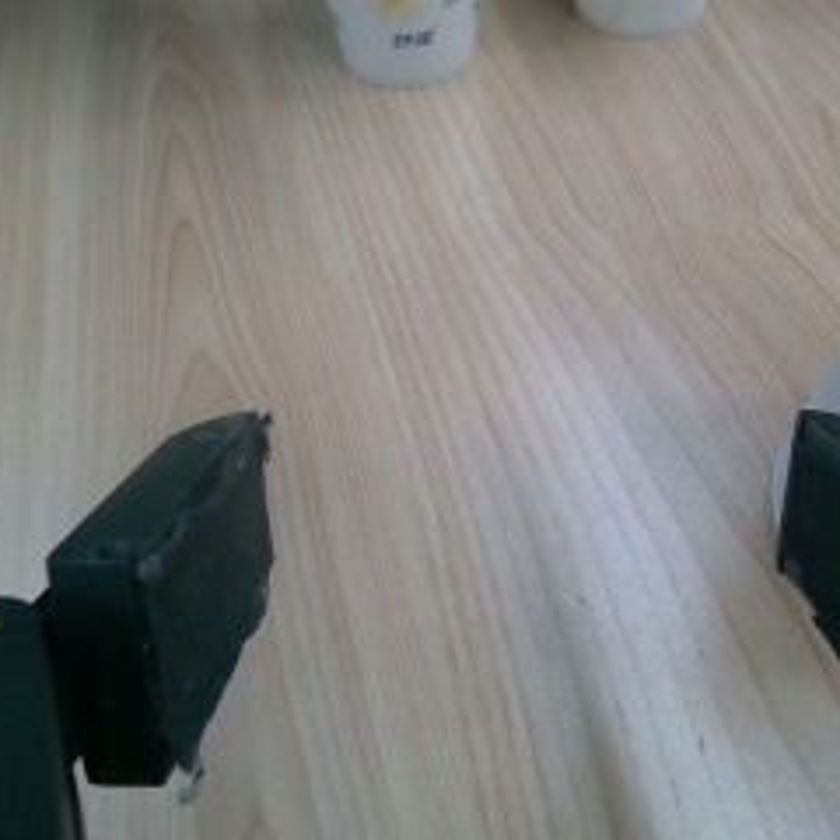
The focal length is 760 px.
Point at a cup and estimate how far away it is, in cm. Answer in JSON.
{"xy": [407, 40], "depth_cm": 27.7}
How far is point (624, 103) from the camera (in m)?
0.275
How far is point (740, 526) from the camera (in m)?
0.186
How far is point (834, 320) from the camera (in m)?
0.218
